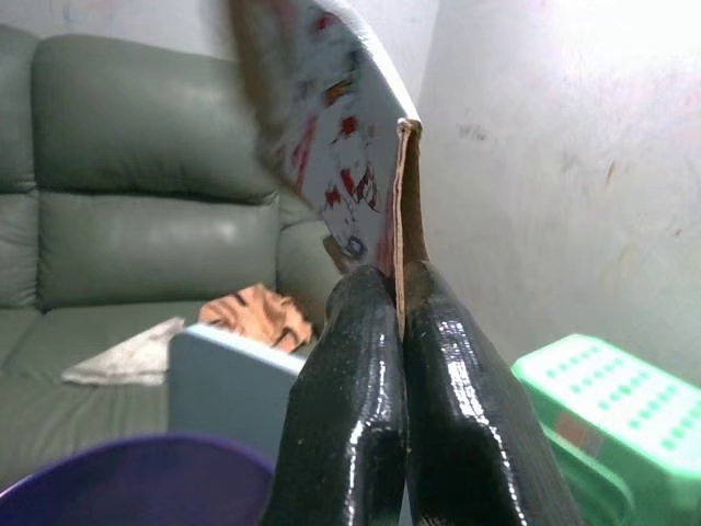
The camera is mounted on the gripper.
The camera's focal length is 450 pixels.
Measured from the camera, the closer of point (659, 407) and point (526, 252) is point (659, 407).
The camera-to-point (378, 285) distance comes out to 8.0 cm.
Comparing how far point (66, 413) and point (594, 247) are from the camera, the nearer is point (66, 413).
